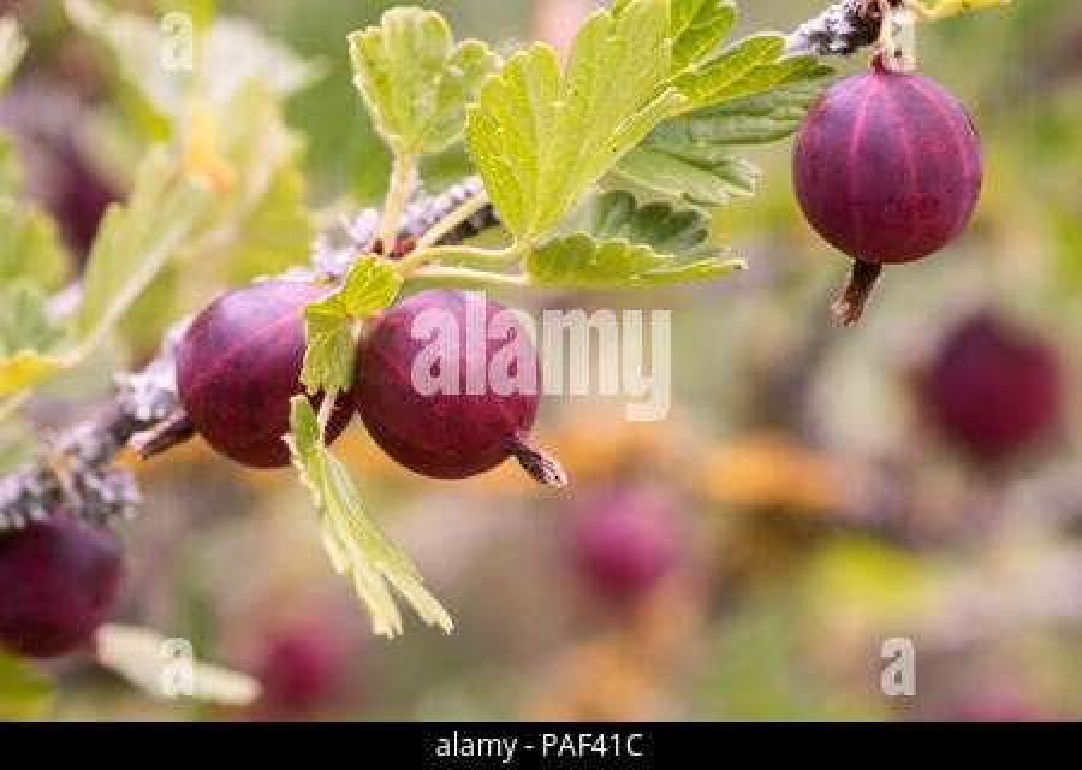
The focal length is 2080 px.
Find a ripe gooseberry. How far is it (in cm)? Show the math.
Pixel: (886, 172)
Endpoints: (852, 323), (902, 73)
Apparent size = sqrt((902 - 852)**2 + (323 - 73)**2) = 255 px
Real size ~ 2.4 cm
Distance = focal length * real size / apparent size = 2080 * 2.4 / 255 = 19.6 cm
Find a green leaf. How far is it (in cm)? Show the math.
Pixel: (357, 532)
Endpoints: (292, 403), (446, 631)
Apparent size = sqrt((446 - 292)**2 + (631 - 403)**2) = 275 px
Real size ~ 2.5 cm
Distance = focal length * real size / apparent size = 2080 * 2.5 / 275 = 18.9 cm
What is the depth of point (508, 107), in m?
0.196
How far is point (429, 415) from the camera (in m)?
0.199
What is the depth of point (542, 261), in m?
0.205
